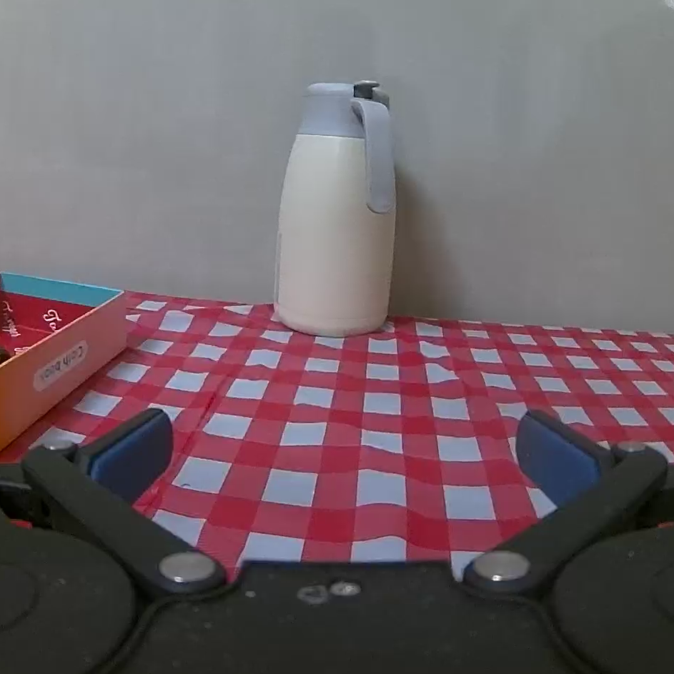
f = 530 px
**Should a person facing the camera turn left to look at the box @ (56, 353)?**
no

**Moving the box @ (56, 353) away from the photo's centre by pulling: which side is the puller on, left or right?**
left

